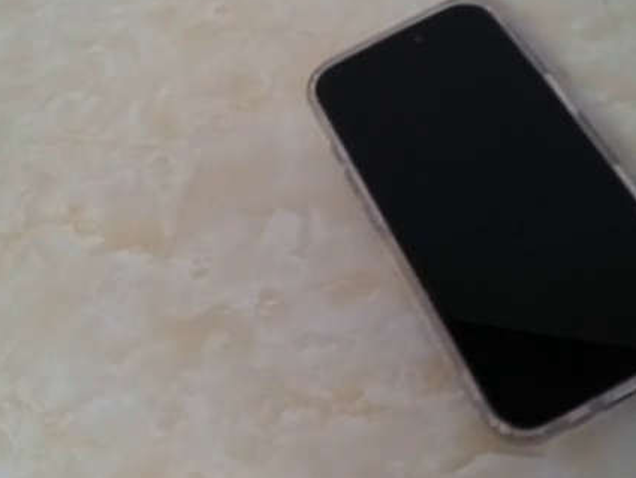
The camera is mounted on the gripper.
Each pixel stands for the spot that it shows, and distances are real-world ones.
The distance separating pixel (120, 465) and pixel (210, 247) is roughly 3.1 inches.
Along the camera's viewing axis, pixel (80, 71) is 12.7 inches out.
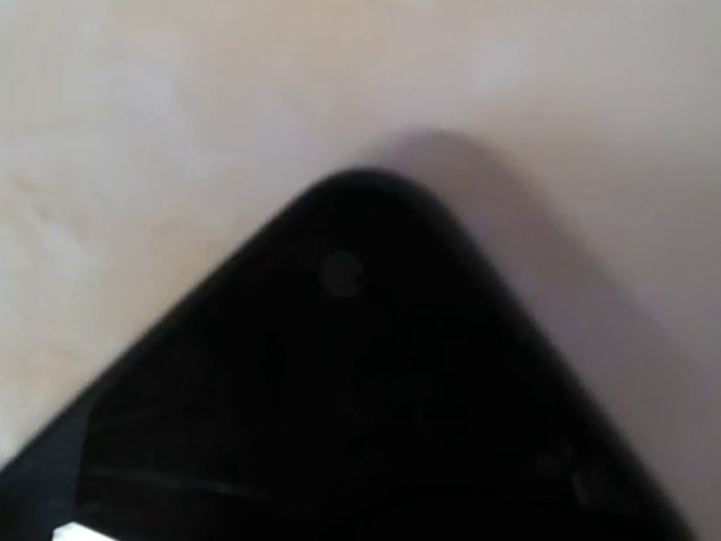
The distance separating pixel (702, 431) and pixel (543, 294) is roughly 1.0 inches.
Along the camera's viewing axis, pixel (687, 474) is 3.8 inches out.
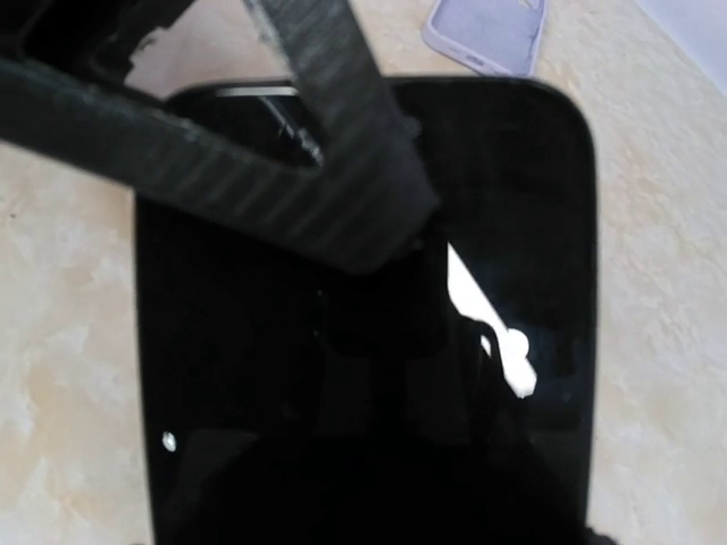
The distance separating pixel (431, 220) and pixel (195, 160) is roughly 1.3 inches.
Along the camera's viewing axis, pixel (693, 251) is 13.3 inches out.
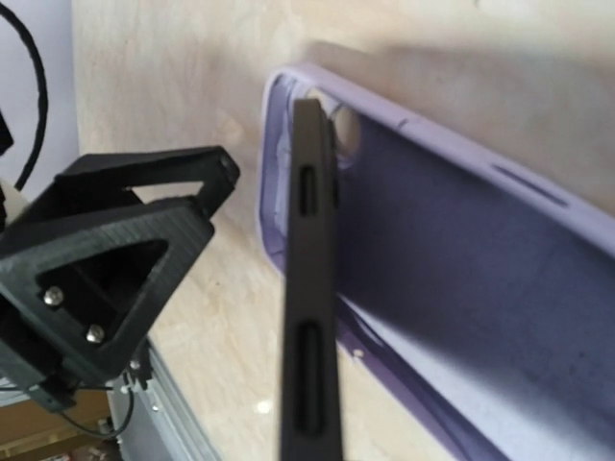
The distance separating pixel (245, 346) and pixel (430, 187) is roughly 6.2 inches.
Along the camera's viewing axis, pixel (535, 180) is 3.8 inches out.
